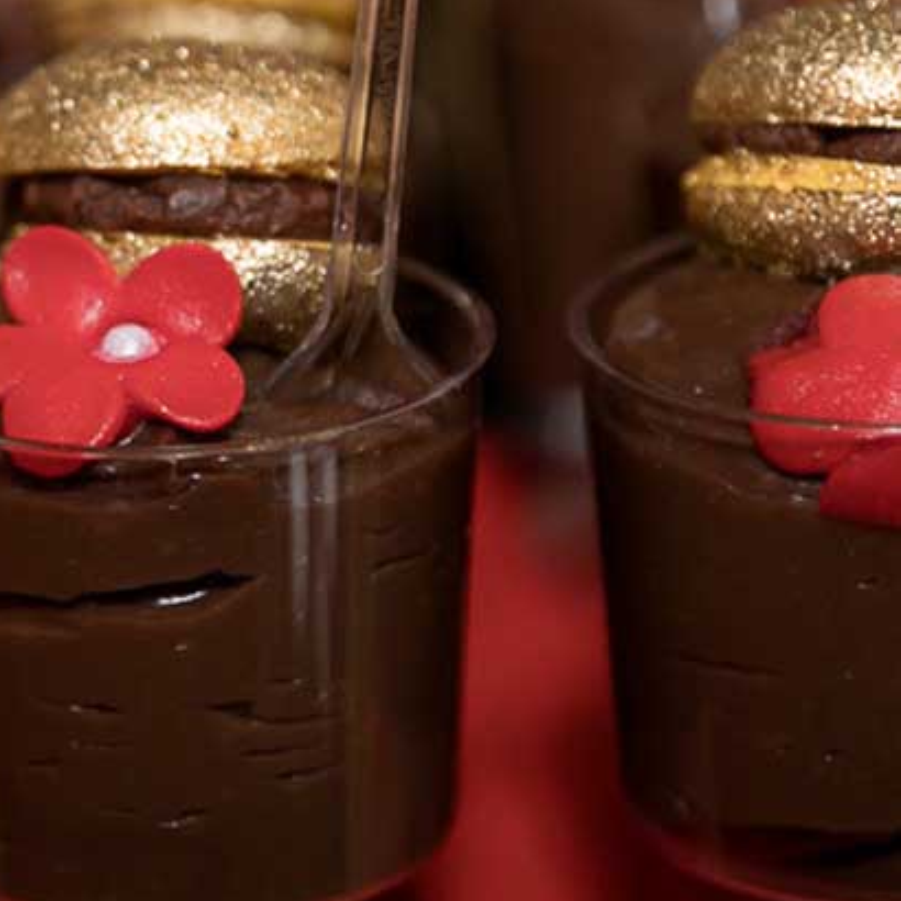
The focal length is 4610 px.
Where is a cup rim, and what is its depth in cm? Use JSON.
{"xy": [152, 451], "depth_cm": 33.9}
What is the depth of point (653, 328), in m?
0.362
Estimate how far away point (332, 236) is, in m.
0.358
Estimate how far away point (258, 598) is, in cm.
34.3
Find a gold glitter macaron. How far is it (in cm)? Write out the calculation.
Location: (190, 139)
Edge pixels: (18, 82), (326, 209)
Apparent size = sqrt((326 - 18)**2 + (209 - 82)**2) = 333 px
True size ~ 2.6 cm
Depth = focal length * true size / apparent size = 4610 * 2.6 / 333 = 36.0 cm
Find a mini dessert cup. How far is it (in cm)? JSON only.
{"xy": [183, 741], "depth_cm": 34.6}
